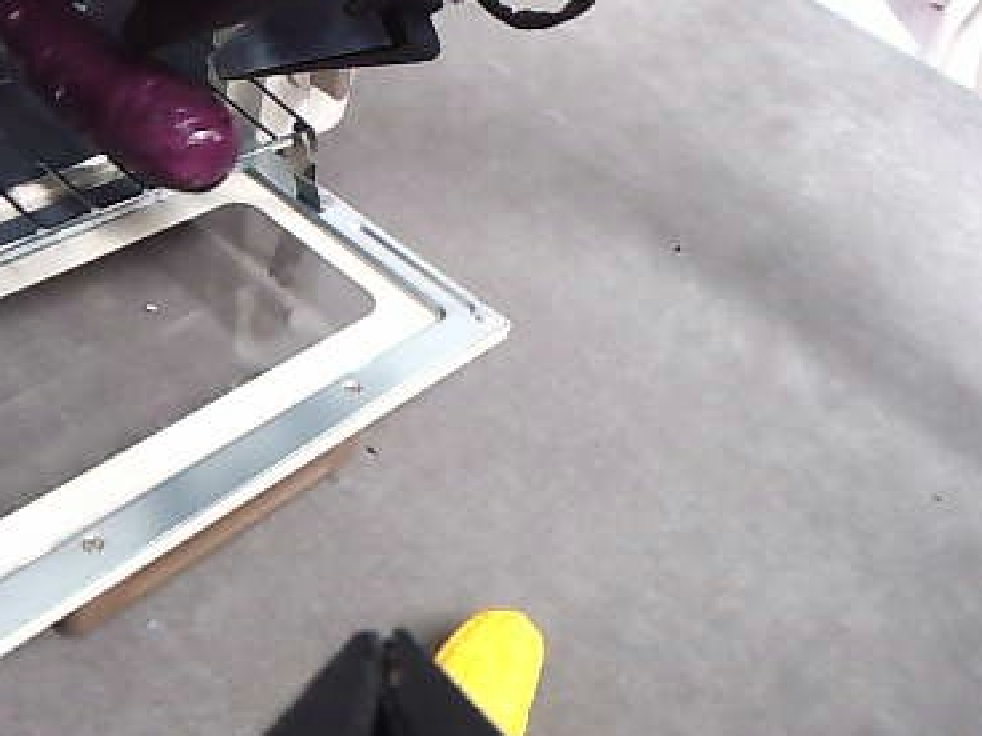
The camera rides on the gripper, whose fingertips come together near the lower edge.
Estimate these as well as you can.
**Please state the horizontal and vertical adjustment that aligns the gripper's axis with the eggplant at (x=150, y=118).**
Left by 3.2 in, then up by 0.9 in.

**Along the direction of approach, how far does the eggplant at (x=150, y=118) lie ahead of the tips?**
13.2 in.

